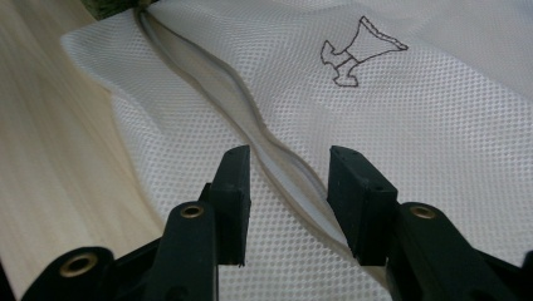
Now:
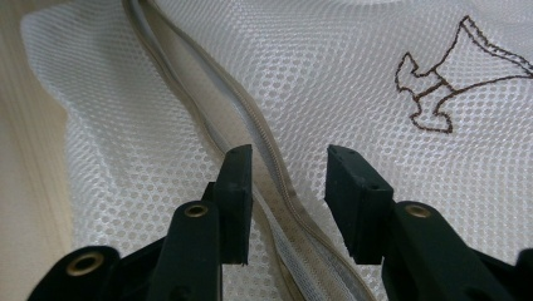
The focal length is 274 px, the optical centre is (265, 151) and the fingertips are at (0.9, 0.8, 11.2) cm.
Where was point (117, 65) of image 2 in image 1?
[137, 64]
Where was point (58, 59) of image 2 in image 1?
[96, 63]
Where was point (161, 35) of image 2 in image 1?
[166, 41]
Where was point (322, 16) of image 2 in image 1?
[272, 22]
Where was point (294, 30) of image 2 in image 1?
[256, 31]
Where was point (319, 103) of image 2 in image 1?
[275, 73]
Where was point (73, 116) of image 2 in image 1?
[119, 95]
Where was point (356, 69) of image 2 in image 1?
[295, 51]
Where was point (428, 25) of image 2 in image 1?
[337, 23]
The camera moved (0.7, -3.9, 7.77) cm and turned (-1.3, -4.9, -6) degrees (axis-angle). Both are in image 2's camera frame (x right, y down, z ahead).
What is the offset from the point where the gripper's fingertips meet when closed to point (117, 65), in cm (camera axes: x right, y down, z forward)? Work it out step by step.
In image 1: (137, 64)
Lens distortion: small
With the camera's turn undone = (137, 64) rotated by (1.3, 4.9, 6) degrees = (173, 49)
Parallax in x = 173 - 117 = 56 px
Pixels from centre = 173 - 265 = -92 px
Depth = (focal length * move right - pixels from centre * move ahead) / parallax = (274 * 0.7 - (-92) * 7.77) / 56 = (191.8 - (-714.84)) / 56 = 906.64 / 56 = 16.2 cm
Right of the camera = (x - centre x) * depth / focal length = (117 - 265) * 16.2 / 274 = -8.8 cm
Down from the camera = (y - centre y) * depth / focal length = (65 - 151) * 16.2 / 274 = -5.1 cm
From the fingertips = (right, down, depth) - fingertips = (-8.8, -5.1, 16.2) - (0.9, 0.8, 11.2) = (-9.7, -5.9, 5.0) cm
Between the fingers? no
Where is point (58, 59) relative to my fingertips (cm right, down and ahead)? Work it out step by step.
In image 1: (96, 63)
Lens distortion: small
With the camera's turn undone = (96, 63) rotated by (1.3, 4.9, 6) degrees = (135, 45)
Parallax in x = 135 - 58 = 77 px
Pixels from centre = 135 - 265 = -130 px
Depth = (focal length * move right - pixels from centre * move ahead) / parallax = (274 * 0.7 - (-130) * 7.77) / 77 = (191.8 - (-1010.1)) / 77 = 1201.9 / 77 = 15.6 cm
Right of the camera = (x - centre x) * depth / focal length = (58 - 265) * 15.6 / 274 = -11.8 cm
Down from the camera = (y - centre y) * depth / focal length = (59 - 151) * 15.6 / 274 = -5.2 cm
From the fingertips = (right, down, depth) - fingertips = (-11.8, -5.2, 15.6) - (0.9, 0.8, 11.2) = (-12.7, -6.0, 4.4) cm
Between the fingers? no
